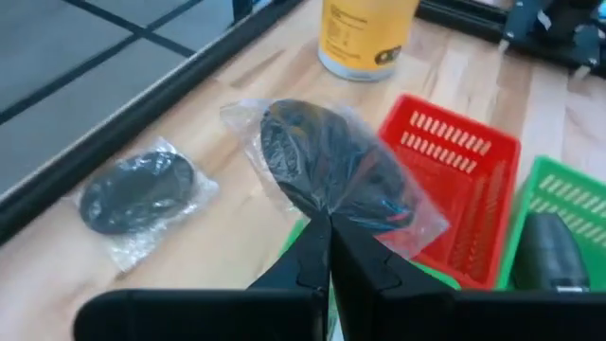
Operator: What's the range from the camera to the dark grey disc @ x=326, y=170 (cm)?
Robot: 13.9 cm or so.
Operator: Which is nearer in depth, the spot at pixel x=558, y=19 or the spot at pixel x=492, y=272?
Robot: That would be the spot at pixel x=492, y=272.
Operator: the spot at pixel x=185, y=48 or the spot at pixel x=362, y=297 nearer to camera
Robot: That's the spot at pixel x=362, y=297.
